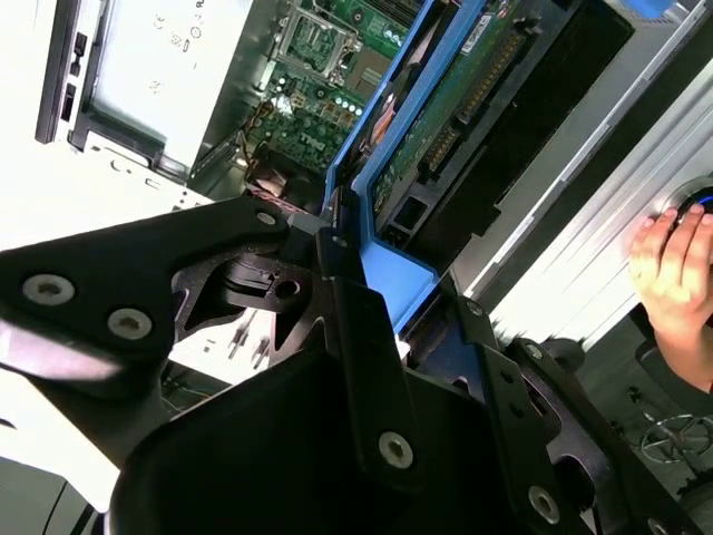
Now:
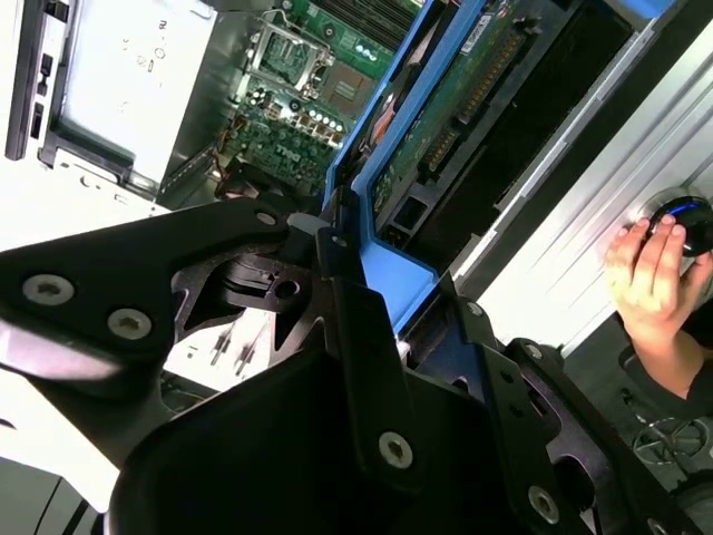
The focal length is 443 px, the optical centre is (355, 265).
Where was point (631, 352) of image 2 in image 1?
[648, 347]
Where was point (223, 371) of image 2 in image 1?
[240, 365]
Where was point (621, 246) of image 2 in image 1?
[647, 237]
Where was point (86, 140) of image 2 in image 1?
[117, 123]
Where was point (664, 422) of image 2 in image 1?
[672, 421]
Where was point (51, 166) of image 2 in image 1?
[82, 150]
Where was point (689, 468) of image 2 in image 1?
[698, 466]
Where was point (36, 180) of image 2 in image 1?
[65, 164]
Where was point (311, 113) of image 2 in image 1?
[337, 100]
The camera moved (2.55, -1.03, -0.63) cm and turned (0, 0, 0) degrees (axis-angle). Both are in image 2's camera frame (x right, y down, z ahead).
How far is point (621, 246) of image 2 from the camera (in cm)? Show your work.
Same point in image 1: (647, 237)
Lens distortion: small
Without the rotation = (647, 237) rotated by (0, 0, 0) degrees = (647, 237)
Parallax in x = 647 - 621 = 26 px
Pixels from centre = 647 - 355 = 292 px
Depth = (focal length * move right - pixels from centre * move ahead) / parallax = (443 * 2.55 - 292 * (-0.63)) / 26 = (1129.65 - (-183.96)) / 26 = 1313.61 / 26 = 50.5 cm
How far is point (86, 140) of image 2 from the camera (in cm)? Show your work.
Same point in image 1: (117, 123)
Lens distortion: small
Without the rotation = (117, 123) rotated by (0, 0, 0) degrees = (117, 123)
Parallax in x = 117 - 86 = 31 px
Pixels from centre = 117 - 355 = -238 px
Depth = (focal length * move right - pixels from centre * move ahead) / parallax = (443 * 2.55 - (-238) * (-0.63)) / 31 = (1129.65 - 149.94) / 31 = 979.71 / 31 = 31.6 cm
